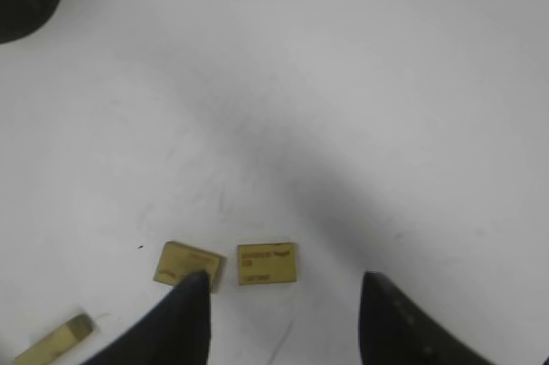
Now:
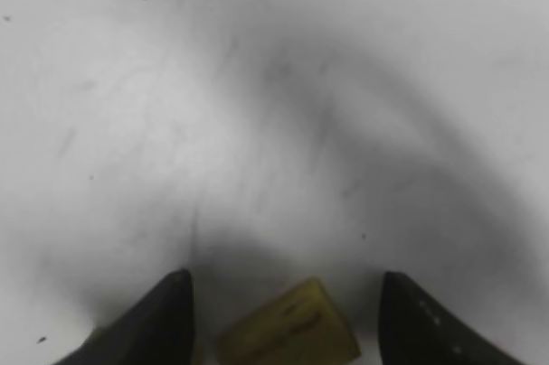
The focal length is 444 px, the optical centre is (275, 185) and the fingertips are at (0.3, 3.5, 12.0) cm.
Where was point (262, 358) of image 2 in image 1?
[255, 258]
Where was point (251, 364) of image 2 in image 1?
[249, 258]
